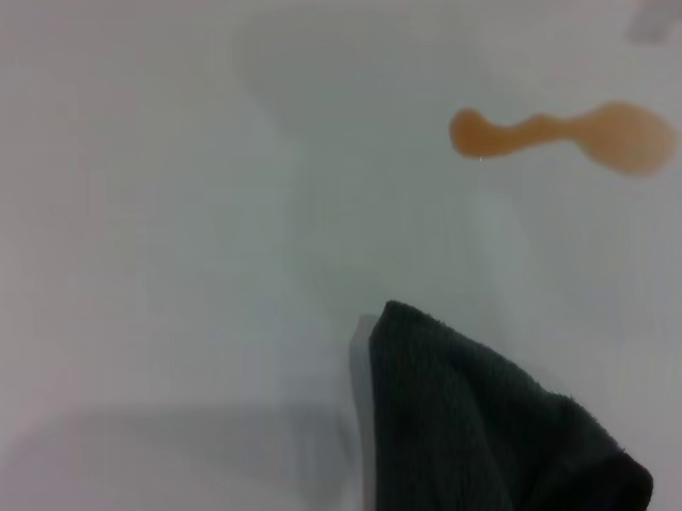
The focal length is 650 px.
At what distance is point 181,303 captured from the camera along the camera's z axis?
223mm

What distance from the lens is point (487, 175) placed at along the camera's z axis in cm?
25.2

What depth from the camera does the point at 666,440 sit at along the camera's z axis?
217 mm

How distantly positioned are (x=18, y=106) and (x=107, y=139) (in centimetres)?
3.7

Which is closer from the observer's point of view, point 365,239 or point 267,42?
point 365,239

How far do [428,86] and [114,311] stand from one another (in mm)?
149

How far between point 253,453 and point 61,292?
0.279 ft

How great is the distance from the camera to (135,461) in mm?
203

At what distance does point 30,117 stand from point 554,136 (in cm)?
20.2

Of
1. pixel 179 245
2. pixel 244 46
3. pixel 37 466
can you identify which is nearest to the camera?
pixel 37 466

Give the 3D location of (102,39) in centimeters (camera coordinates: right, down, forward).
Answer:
(-9.6, -8.7, 26.3)

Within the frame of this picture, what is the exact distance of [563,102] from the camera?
268 millimetres

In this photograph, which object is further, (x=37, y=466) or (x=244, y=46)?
(x=244, y=46)

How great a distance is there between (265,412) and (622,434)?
4.61 inches

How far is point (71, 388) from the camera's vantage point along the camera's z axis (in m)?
0.209

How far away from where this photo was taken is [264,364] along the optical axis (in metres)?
0.217

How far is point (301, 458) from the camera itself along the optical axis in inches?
8.15

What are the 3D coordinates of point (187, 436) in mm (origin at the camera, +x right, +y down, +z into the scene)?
(-49, 57, 207)

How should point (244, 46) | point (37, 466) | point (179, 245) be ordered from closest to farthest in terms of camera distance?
1. point (37, 466)
2. point (179, 245)
3. point (244, 46)

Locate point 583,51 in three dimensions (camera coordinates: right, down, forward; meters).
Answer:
(0.102, -0.086, 0.279)

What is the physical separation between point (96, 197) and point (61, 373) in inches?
2.54

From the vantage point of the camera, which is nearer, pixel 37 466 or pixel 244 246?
pixel 37 466

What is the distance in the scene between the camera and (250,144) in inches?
9.82
